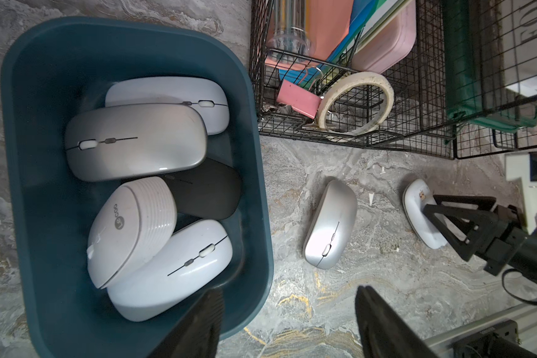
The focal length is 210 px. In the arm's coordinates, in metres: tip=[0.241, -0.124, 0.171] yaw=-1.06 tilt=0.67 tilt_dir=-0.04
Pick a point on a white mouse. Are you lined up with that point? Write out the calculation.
White mouse: pixel (194, 256)
Where the gripper would land if it went straight down: (237, 235)
Gap right in the image ≈ -0.044 m
Gap up in the image ≈ -0.012 m
Image right, in the arm's axes = (cos(yaw), sin(yaw)) = (cos(-1.06), sin(-1.06)) = (0.489, -0.872)
Image up, in the arm's axes = (-sin(yaw), cos(yaw)) = (0.872, 0.489)
Move = gap right × image right + gap up × image up = -0.044 × (0.489, -0.872) + (-0.012) × (0.872, 0.489) = (-0.032, 0.033) m
Target = tip + move = (0.241, -0.124) + (-0.032, 0.033) = (0.209, -0.091) m
Distance to move = √((-0.032)² + 0.033²) = 0.046 m
Lined up (within 0.02 m)? 0.046 ≥ 0.02, so no
